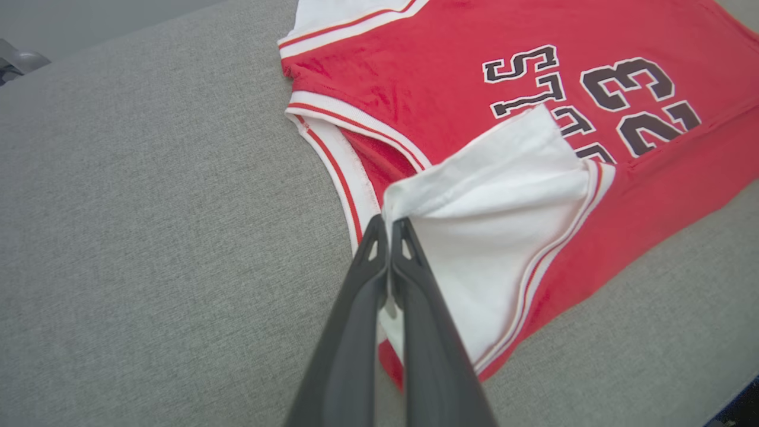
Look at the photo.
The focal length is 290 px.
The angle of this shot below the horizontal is 72 degrees.
